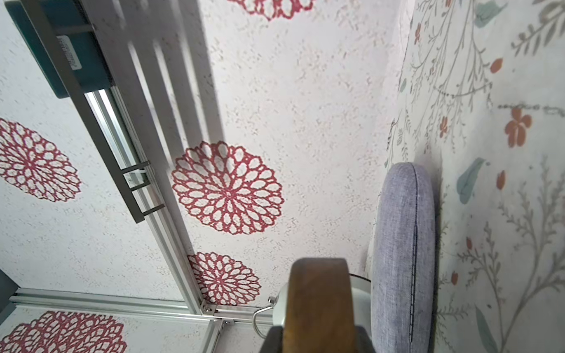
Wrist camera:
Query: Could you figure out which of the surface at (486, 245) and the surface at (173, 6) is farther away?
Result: the surface at (173, 6)
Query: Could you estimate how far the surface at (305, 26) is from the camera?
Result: 0.357m
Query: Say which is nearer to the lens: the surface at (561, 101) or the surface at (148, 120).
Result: the surface at (561, 101)
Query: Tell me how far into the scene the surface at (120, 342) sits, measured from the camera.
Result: 0.742m
